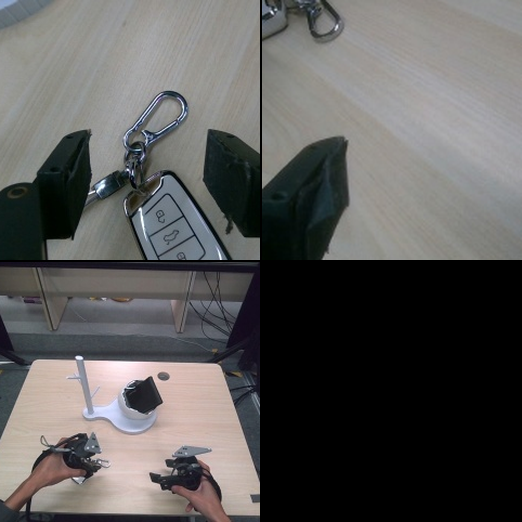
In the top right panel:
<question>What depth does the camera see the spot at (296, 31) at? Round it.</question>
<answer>About 23 cm.</answer>
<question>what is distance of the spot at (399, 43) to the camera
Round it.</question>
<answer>About 19 cm.</answer>
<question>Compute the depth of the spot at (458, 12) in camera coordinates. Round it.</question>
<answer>About 19 cm.</answer>
